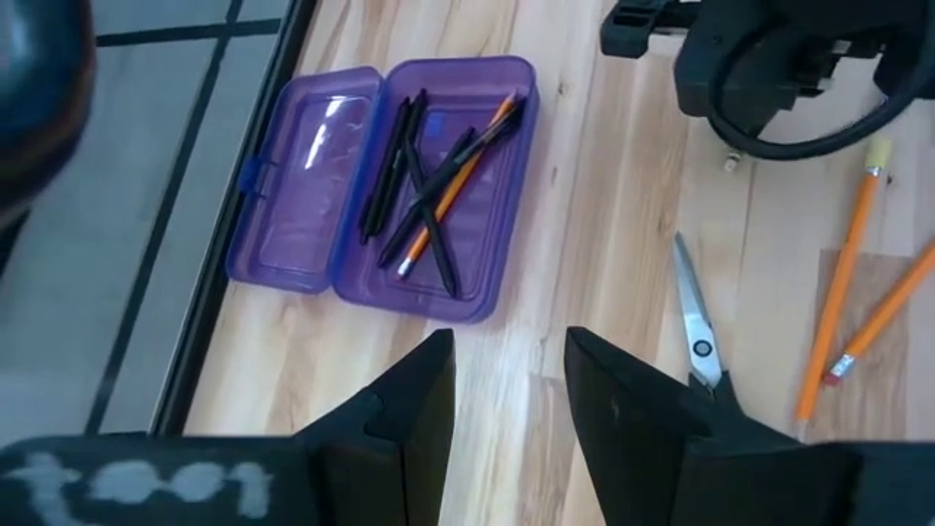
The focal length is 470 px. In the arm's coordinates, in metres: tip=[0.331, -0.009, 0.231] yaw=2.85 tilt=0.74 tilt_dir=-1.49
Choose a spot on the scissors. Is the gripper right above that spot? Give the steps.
Scissors: pixel (709, 379)
Where the gripper would land: (597, 404)
Offset right in the picture: about 0.071 m
Offset up in the picture: about 0.014 m
Picture right, in the arm's axes = (cos(yaw), sin(yaw)) = (cos(2.85), sin(2.85)) = (-0.958, 0.287)
Picture up, in the arm's axes = (-sin(yaw), cos(yaw)) = (-0.287, -0.958)
Move = offset right * picture right + offset up * picture up = 0.071 * (-0.958, 0.287) + 0.014 * (-0.287, -0.958) = (-0.072, 0.007) m
Target = tip + move = (0.331, -0.009) + (-0.072, 0.007) = (0.259, -0.002) m
Distance to move = sqrt((-0.072)^2 + 0.007^2) = 0.072 m
Lined up (within 0.02 m)? 0.072 >= 0.02, so no
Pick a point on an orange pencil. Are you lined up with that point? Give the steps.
Orange pencil: pixel (878, 155)
Where the gripper would land: (597, 404)
Offset right in the picture: about 0.190 m
Offset up in the picture: about 0.149 m
Picture right, in the arm's axes = (cos(yaw), sin(yaw)) = (cos(2.85), sin(2.85)) = (-0.958, 0.287)
Picture up, in the arm's axes = (-sin(yaw), cos(yaw)) = (-0.287, -0.958)
Move = offset right * picture right + offset up * picture up = 0.190 * (-0.958, 0.287) + 0.149 * (-0.287, -0.958) = (-0.225, -0.088) m
Target = tip + move = (0.331, -0.009) + (-0.225, -0.088) = (0.106, -0.097) m
Distance to move = sqrt((-0.225)^2 + (-0.088)^2) = 0.242 m
Lined up (within 0.02 m)? 0.242 >= 0.02, so no
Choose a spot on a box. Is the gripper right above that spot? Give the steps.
Box: pixel (297, 253)
Where the gripper would land: (597, 404)
Offset right in the picture: about -0.261 m
Offset up in the picture: about 0.140 m
Picture right, in the arm's axes = (cos(yaw), sin(yaw)) = (cos(2.85), sin(2.85)) = (-0.958, 0.287)
Picture up, in the arm's axes = (-sin(yaw), cos(yaw)) = (-0.287, -0.958)
Move = offset right * picture right + offset up * picture up = -0.261 * (-0.958, 0.287) + 0.140 * (-0.287, -0.958) = (0.210, -0.209) m
Target = tip + move = (0.331, -0.009) + (0.210, -0.209) = (0.541, -0.218) m
Distance to move = sqrt(0.210^2 + (-0.209)^2) = 0.296 m
Lined up (within 0.02 m)? 0.296 >= 0.02, so no
